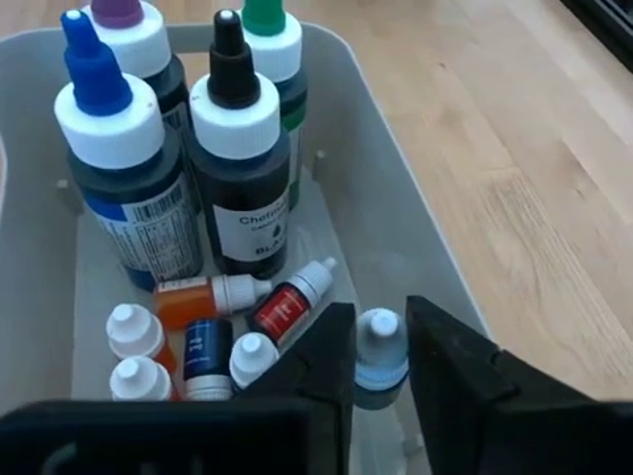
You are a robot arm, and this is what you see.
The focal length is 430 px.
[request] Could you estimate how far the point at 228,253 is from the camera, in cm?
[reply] Somewhere near 18.3 centimeters.
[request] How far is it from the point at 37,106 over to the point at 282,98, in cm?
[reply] The distance is about 10.0 centimeters.
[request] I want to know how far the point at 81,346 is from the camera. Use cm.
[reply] 18.2 centimeters or so.
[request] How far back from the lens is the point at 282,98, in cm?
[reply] About 16.3 centimeters from the camera.
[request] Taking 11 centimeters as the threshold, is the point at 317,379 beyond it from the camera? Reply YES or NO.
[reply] NO.
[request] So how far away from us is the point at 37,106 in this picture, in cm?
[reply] About 17.6 centimeters from the camera.
